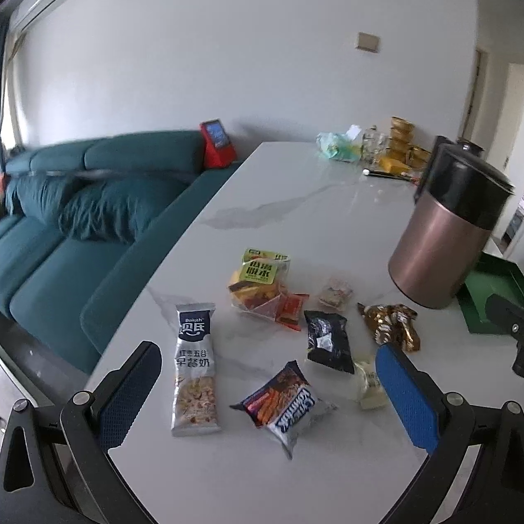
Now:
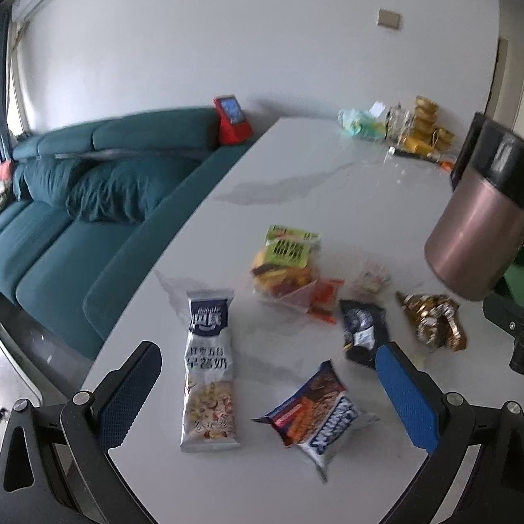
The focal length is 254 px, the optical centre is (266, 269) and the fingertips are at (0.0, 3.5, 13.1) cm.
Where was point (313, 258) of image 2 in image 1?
[280, 276]
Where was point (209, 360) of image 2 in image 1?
[195, 360]
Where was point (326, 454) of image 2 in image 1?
[289, 434]
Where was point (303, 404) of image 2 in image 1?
[270, 394]
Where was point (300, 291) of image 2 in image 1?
[268, 304]
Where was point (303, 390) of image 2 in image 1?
[270, 383]
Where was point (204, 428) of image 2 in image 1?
[190, 414]
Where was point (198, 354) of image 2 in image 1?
[185, 355]
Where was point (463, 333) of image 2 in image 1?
[417, 337]
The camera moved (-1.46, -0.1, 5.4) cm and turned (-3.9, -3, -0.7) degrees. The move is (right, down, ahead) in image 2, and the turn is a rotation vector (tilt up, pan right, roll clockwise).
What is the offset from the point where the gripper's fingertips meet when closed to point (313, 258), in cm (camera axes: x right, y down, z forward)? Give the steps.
In image 1: (280, 276)
Lens distortion: small
Without the rotation = (280, 276) rotated by (3.9, 3, 0.7) degrees = (293, 259)
Shift in x = 293 - 313 = -20 px
Pixels from centre = 293 - 266 = 27 px
Depth = (focal length * move right - pixels from centre * move ahead) / shift = (254 * (-1.46) - 27 * 5.4) / (-20) = (-370.84 - 145.8) / (-20) = -516.64 / (-20) = 25.8 cm
Right of the camera = (x - centre x) * depth / focal length = (313 - 266) * 25.8 / 254 = 4.8 cm
Down from the camera = (y - centre y) * depth / focal length = (258 - 269) * 25.8 / 254 = -1.1 cm
From the fingertips = (right, down, depth) - fingertips = (4.8, -1.1, 25.8) - (0.0, 3.5, 13.1) = (4.8, -4.6, 12.7) cm
Between the fingers? no
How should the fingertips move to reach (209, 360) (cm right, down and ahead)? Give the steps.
In image 1: (195, 360)
Lens distortion: too large to triangulate
Depth by eye ~ 21.4 cm
Right of the camera ~ -5.1 cm
Down from the camera ~ 8.1 cm
From the fingertips = (right, down, depth) - fingertips = (-5.1, 8.1, 21.4) - (0.0, 3.5, 13.1) = (-5.1, 4.6, 8.3) cm
Between the fingers? no
